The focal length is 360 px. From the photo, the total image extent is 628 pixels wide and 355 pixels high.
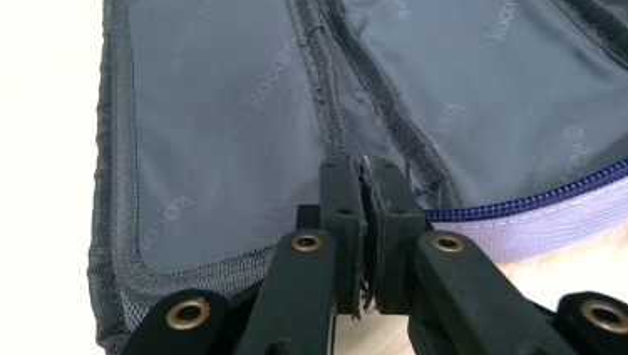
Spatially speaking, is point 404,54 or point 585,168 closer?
point 585,168

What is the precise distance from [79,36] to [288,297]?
23.2 centimetres

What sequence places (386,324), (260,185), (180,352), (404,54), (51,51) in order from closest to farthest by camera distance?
1. (180,352)
2. (386,324)
3. (260,185)
4. (404,54)
5. (51,51)

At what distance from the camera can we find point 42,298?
145 millimetres

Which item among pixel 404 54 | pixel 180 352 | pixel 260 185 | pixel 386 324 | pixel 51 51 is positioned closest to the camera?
pixel 180 352

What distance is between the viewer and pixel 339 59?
0.189 metres

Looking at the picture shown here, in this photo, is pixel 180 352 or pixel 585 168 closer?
pixel 180 352

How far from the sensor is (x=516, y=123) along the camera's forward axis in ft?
0.512

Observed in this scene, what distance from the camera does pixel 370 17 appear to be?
20.3 centimetres

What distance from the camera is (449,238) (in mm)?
71

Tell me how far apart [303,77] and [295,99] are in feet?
0.044

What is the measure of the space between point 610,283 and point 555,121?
2.70 inches

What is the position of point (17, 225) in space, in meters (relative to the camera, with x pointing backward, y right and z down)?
(-0.161, -0.129, 0.021)

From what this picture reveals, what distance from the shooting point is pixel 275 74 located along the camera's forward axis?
18.3cm

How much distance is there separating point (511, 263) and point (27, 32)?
283 millimetres

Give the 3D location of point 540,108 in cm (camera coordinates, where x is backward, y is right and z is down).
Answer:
(-15.9, 10.2, -3.1)

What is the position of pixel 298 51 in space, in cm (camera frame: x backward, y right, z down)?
(-18.8, -0.8, -6.6)

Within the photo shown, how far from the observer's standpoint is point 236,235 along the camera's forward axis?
0.141m

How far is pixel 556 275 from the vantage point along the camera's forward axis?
125mm

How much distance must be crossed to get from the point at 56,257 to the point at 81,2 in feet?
0.553

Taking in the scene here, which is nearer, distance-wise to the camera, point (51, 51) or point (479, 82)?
point (479, 82)

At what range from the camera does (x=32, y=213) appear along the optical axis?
0.536 ft

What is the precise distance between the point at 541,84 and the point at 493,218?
111 mm
